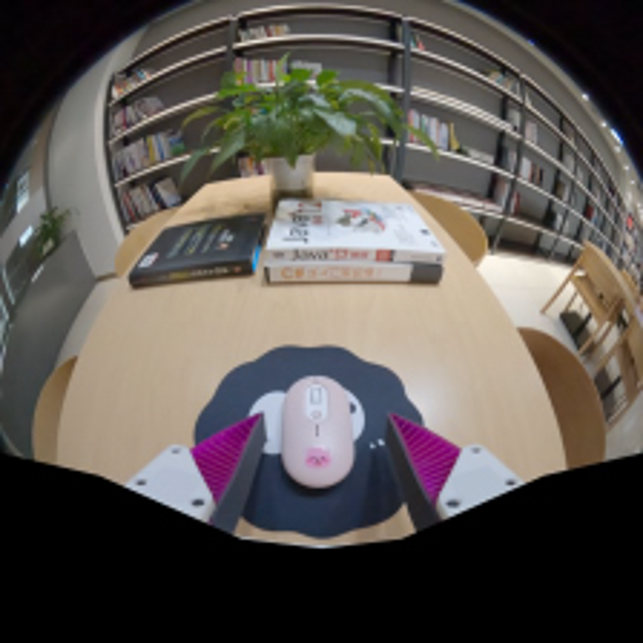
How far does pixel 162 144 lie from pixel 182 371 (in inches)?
76.60

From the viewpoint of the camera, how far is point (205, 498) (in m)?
0.07

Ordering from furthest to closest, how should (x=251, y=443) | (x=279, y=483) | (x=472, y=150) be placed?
(x=472, y=150), (x=279, y=483), (x=251, y=443)

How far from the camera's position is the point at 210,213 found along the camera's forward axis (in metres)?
0.56

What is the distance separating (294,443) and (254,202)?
612mm

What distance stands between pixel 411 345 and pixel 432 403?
0.251 feet

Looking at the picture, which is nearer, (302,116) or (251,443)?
(251,443)

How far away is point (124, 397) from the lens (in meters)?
0.22

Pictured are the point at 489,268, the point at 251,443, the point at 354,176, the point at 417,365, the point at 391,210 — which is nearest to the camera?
the point at 251,443

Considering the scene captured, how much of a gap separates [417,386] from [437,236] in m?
0.37

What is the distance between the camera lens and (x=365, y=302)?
1.094 feet

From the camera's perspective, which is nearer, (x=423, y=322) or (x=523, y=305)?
(x=423, y=322)

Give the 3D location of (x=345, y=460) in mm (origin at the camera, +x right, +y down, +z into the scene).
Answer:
(18, 107, 171)

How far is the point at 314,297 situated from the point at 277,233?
116 mm

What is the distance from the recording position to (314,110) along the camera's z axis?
0.946ft

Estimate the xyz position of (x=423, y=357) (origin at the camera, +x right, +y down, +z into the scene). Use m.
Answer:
(0.118, 0.043, 0.274)

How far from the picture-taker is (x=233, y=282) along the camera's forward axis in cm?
36.3

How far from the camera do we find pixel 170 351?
0.27 m

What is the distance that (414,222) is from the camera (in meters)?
0.40

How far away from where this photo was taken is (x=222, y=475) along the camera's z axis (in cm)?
8.7

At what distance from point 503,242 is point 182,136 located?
330.4 cm

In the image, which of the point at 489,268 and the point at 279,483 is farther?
the point at 489,268

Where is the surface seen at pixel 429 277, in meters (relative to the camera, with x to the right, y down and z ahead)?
(0.164, -0.067, 0.357)
